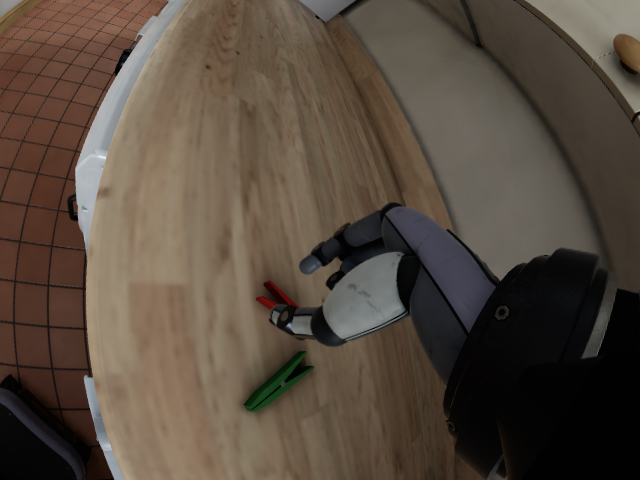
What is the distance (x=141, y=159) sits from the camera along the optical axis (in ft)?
0.520

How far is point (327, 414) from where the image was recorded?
0.682 ft

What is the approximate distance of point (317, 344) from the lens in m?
0.235

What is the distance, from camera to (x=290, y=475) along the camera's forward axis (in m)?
0.149

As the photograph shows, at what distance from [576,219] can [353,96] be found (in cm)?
67.8

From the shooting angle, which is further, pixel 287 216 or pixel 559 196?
pixel 559 196

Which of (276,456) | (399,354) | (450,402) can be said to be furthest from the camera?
(399,354)

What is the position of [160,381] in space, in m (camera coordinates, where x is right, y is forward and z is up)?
(-0.102, 0.120, -0.091)

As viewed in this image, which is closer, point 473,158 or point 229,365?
point 229,365

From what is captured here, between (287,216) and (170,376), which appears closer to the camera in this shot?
(170,376)

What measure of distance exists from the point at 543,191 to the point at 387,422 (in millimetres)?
551

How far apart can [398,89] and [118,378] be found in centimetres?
87.4

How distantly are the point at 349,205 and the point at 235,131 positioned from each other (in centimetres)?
20.4

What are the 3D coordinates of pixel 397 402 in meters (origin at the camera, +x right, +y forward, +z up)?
(0.113, 0.301, -0.237)

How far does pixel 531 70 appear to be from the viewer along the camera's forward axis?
0.993 feet

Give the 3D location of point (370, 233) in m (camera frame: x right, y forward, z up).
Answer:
(0.027, 0.131, 0.003)

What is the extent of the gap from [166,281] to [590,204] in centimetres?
70.2

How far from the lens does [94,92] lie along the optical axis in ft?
2.582

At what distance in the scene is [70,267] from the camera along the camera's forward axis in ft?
1.999

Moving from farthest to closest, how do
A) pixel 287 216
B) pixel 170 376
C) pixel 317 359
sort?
pixel 287 216
pixel 317 359
pixel 170 376

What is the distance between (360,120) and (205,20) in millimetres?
452

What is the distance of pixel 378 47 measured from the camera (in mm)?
726

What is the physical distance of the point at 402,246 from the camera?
0.089 m
